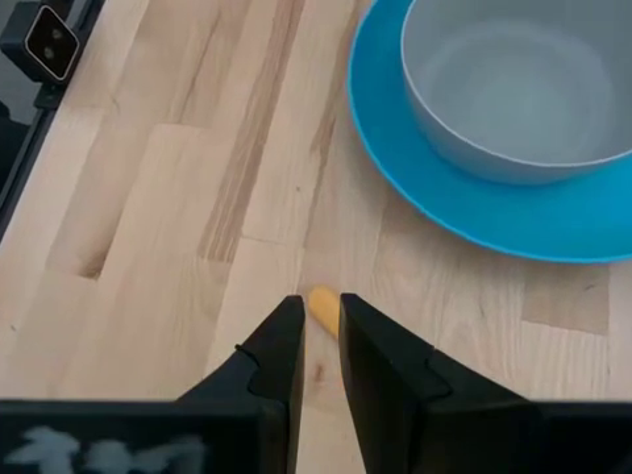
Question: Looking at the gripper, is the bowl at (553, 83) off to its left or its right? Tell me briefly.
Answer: Right.

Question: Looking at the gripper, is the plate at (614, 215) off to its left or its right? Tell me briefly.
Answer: Right.

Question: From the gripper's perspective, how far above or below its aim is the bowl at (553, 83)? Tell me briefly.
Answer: About 54 mm up.

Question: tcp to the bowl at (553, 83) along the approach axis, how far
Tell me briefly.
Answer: 213 mm in the pointing direction.

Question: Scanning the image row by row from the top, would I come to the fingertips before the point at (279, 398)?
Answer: Yes.

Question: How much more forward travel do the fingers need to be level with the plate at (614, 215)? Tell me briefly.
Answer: Still 148 mm.

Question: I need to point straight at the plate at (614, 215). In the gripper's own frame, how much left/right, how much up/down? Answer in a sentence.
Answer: Move 192 mm right and 20 mm down.

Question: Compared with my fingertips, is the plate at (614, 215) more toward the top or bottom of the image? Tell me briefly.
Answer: The plate at (614, 215) is closer to the top edge than the fingertips.

